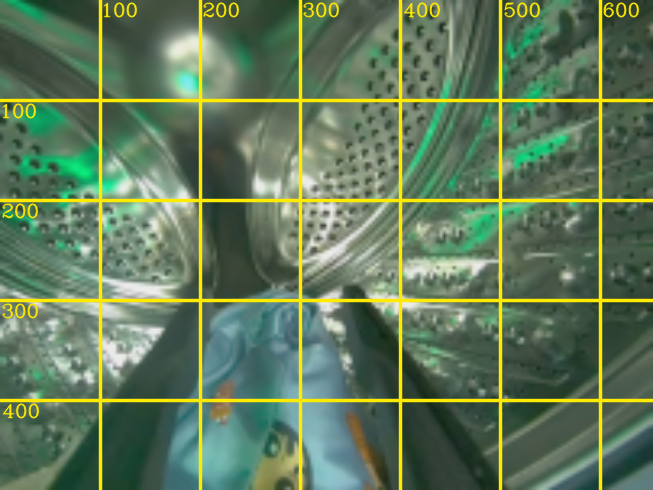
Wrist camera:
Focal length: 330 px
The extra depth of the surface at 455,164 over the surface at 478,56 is 4.1 cm.
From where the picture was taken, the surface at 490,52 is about 25.7 cm away.
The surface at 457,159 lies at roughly 30.0 cm from the camera.
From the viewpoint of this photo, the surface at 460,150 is 29.8 cm away.
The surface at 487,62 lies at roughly 26.2 cm from the camera.
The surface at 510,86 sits 26.1 cm from the camera.
